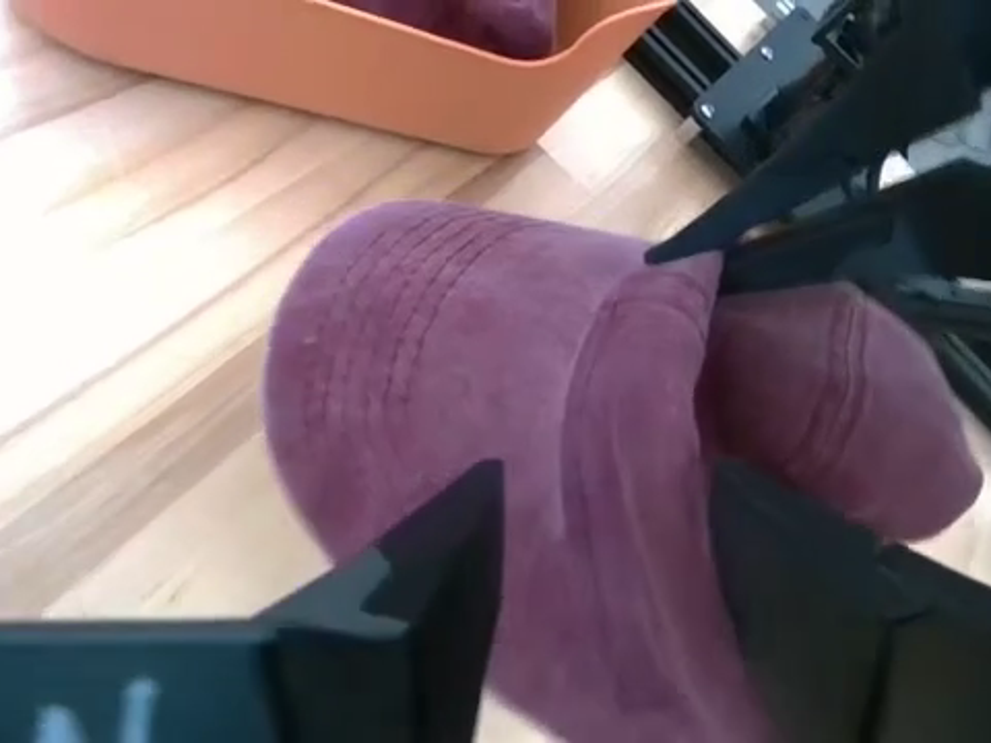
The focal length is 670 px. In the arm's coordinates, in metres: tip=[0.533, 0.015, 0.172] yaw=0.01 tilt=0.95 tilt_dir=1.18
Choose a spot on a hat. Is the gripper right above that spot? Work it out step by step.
Hat: pixel (488, 337)
Spot straight below the gripper: (577, 513)
Error right in the picture ≈ -0.014 m
Error up in the picture ≈ 0.040 m
Picture right, in the arm's axes = (cos(yaw), sin(yaw)) = (cos(0.01), sin(0.01)) = (1.000, 0.010)
Picture up, in the arm's axes = (-sin(yaw), cos(yaw)) = (-0.010, 1.000)
Move = error right · picture right + error up · picture up = -0.014 · (1.000, 0.010) + 0.040 · (-0.010, 1.000) = (-0.014, 0.040) m
New position = tip + move = (0.533, 0.015) + (-0.014, 0.040) = (0.519, 0.055) m
Length of the move = √((-0.014)² + 0.040²) = 0.042 m
Lined up (within 0.02 m)? 0.042 ≥ 0.02, so no
